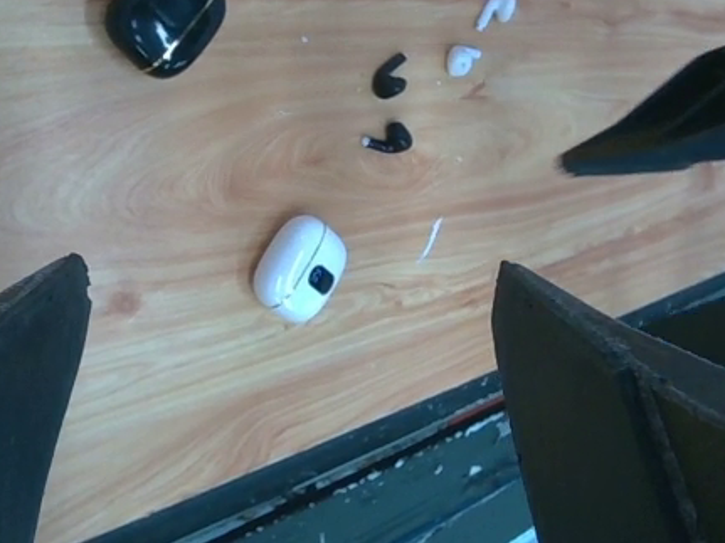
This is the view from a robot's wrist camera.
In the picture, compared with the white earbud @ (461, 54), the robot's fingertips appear lower.
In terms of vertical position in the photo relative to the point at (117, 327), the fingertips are further up.
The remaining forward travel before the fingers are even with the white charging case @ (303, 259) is 0.126 m.
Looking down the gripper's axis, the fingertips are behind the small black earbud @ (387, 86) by 0.222 m.
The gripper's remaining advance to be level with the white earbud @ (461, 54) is 0.261 m.
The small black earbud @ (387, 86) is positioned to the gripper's right.
